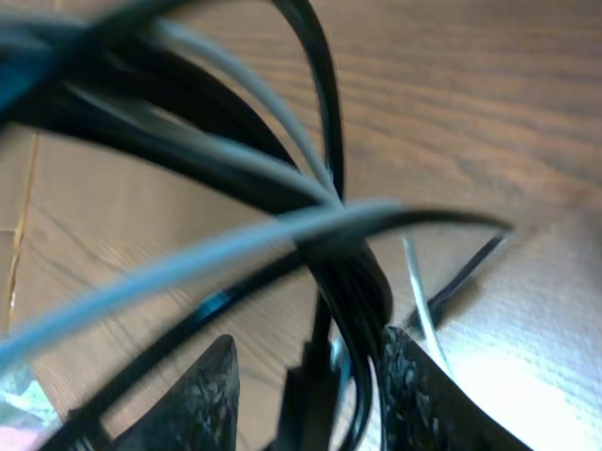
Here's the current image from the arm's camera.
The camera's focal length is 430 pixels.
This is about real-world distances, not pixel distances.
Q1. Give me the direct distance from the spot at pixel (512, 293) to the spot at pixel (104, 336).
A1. Approx. 0.486 m

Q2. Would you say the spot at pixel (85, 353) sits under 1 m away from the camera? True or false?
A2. True

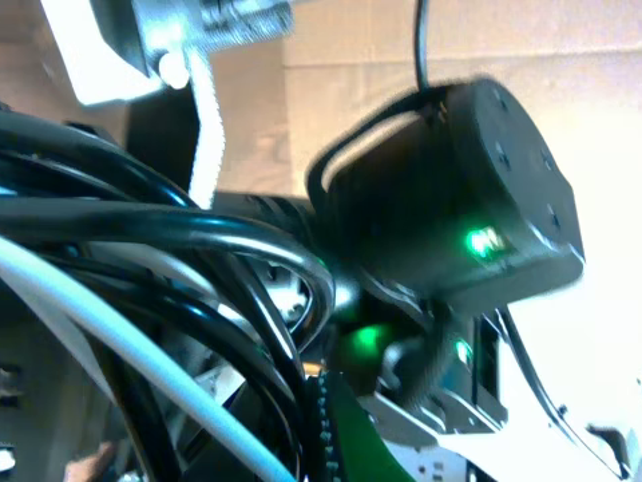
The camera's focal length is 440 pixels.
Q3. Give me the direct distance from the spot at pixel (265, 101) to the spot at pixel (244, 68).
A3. Approx. 0.097 m

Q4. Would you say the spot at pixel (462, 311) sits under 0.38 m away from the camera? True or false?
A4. True

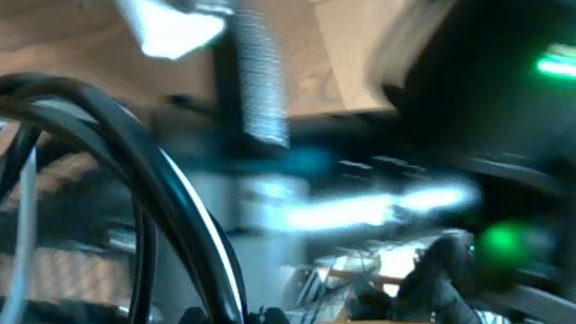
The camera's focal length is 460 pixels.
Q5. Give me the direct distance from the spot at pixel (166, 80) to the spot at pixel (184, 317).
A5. Approx. 0.436 m

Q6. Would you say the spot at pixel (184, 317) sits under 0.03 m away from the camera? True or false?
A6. False

